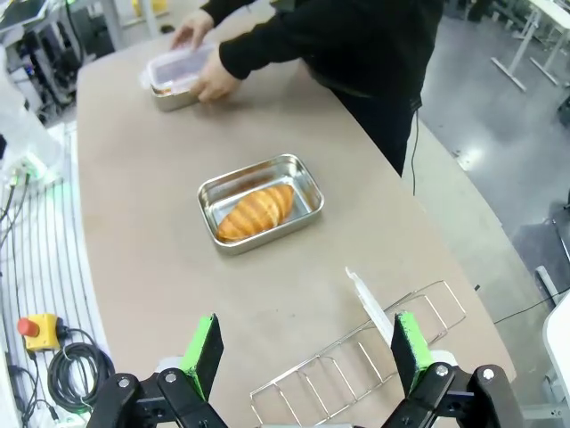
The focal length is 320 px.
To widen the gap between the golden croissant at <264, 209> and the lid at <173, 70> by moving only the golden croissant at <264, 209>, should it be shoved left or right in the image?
Right
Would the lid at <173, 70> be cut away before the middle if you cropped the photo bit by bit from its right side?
No
